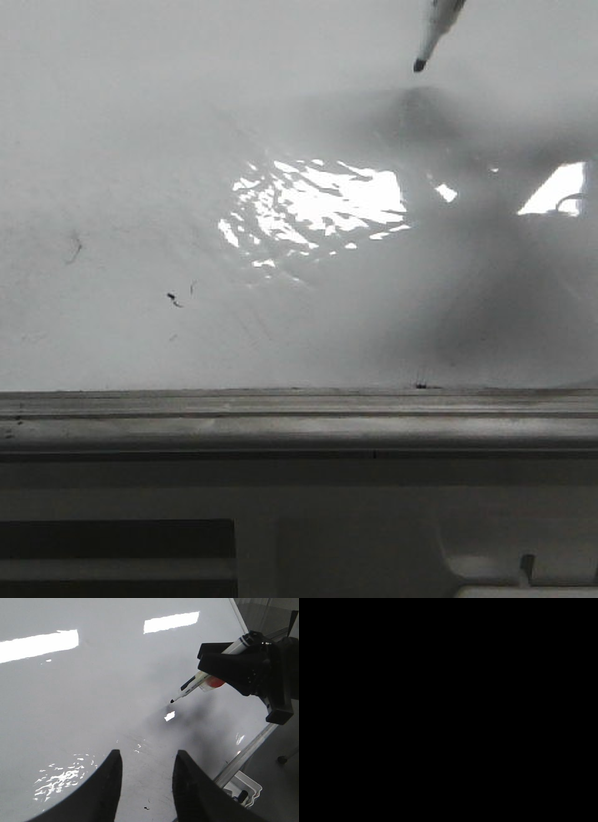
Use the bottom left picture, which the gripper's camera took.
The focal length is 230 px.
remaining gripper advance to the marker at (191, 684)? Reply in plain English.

Counting only the direction the gripper points, the marker at (191, 684) is ahead of the jaw tips by 208 millimeters.

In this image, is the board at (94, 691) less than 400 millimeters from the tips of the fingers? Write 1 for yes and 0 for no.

1

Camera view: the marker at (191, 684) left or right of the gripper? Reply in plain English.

In this image, the marker at (191, 684) sits on the gripper's right.

